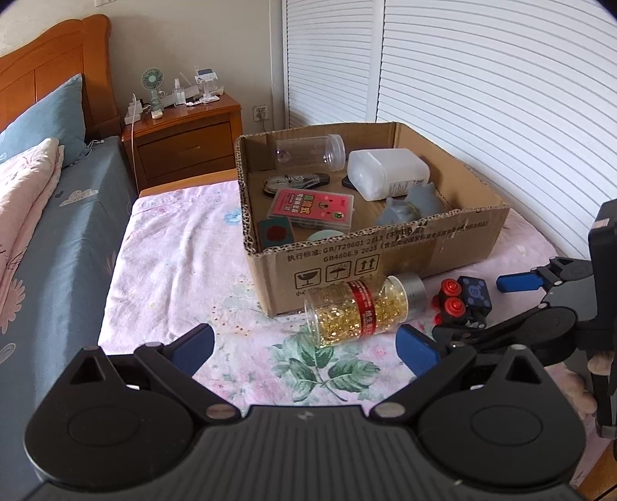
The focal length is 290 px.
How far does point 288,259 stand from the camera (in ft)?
0.637

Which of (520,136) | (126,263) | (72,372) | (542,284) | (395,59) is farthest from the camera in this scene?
(395,59)

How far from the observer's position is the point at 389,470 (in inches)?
1.61

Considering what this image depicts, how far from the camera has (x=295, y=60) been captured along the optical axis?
1.115 meters

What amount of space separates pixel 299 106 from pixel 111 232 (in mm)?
1034

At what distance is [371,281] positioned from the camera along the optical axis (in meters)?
0.217

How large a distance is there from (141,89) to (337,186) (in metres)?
1.225

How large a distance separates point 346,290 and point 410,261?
2.73 inches

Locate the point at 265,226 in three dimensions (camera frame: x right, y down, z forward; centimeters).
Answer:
(-3.2, -2.6, 22.7)

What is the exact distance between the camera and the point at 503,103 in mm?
392

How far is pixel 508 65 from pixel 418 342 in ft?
1.835

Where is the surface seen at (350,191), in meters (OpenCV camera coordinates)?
(0.055, -0.084, 0.349)

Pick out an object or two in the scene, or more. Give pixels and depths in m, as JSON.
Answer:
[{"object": "corrugated cardboard box", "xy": [390, 254], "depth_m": 0.221}]

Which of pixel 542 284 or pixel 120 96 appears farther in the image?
pixel 120 96

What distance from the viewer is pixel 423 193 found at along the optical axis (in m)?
0.269

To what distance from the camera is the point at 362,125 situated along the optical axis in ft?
1.274

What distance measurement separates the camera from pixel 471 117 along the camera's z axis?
1.566 ft

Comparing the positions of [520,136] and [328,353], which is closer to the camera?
[328,353]
